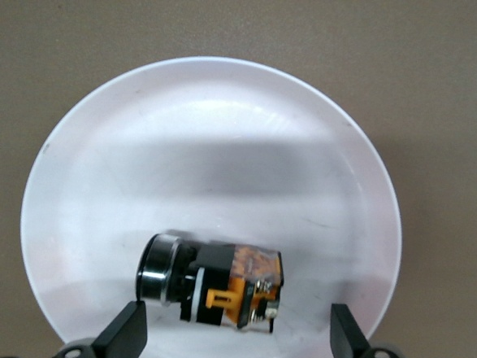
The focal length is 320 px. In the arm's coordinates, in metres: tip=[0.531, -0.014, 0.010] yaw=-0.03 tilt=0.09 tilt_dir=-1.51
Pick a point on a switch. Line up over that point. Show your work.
Switch: at (219, 281)
Going straight down, the gripper lands at: (241, 311)
Gap right in the image ~ -0.008 m
Gap up in the image ~ 0.026 m
Image right, in the arm's axes = (cos(yaw), sin(yaw)) = (cos(-0.03), sin(-0.03)) = (1.000, -0.030)
Image up, in the arm's axes = (-sin(yaw), cos(yaw)) = (0.030, 1.000)
Move = gap right * image right + gap up * image up = -0.008 * (1.000, -0.030) + 0.026 * (0.030, 1.000) = (-0.007, 0.026) m
Target = tip + move = (0.531, -0.014) + (-0.007, 0.026) = (0.524, 0.012) m
Distance to move = sqrt((-0.007)**2 + 0.026**2) = 0.027 m
Lined up before moving (within 0.02 m)? 0.027 >= 0.02, so no
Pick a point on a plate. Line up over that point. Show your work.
Plate: at (211, 163)
Going straight down, the gripper lands at: (241, 311)
Gap right in the image ~ -0.014 m
Gap up in the image ~ 0.076 m
Image right, in the arm's axes = (cos(yaw), sin(yaw)) = (cos(-0.03), sin(-0.03)) = (1.000, -0.030)
Image up, in the arm's axes = (-sin(yaw), cos(yaw)) = (0.030, 1.000)
Move = gap right * image right + gap up * image up = -0.014 * (1.000, -0.030) + 0.076 * (0.030, 1.000) = (-0.012, 0.076) m
Target = tip + move = (0.531, -0.014) + (-0.012, 0.076) = (0.519, 0.062) m
Distance to move = sqrt((-0.012)**2 + 0.076**2) = 0.077 m
Lined up before moving (within 0.02 m)? 0.077 >= 0.02, so no
